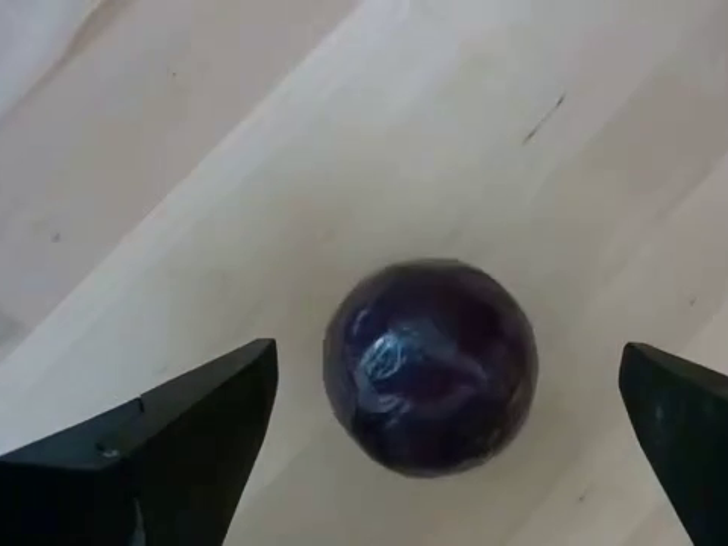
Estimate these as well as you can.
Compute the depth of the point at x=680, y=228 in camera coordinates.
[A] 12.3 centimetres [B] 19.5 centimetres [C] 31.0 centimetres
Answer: B
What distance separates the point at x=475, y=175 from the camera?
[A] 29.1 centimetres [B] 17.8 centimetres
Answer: B
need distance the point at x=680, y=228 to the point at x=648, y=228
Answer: 1.5 centimetres
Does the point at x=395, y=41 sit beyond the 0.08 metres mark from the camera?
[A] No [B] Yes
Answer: B
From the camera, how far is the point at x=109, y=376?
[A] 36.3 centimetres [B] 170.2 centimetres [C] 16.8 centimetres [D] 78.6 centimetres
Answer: C
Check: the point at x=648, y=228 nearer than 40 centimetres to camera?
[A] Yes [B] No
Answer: A
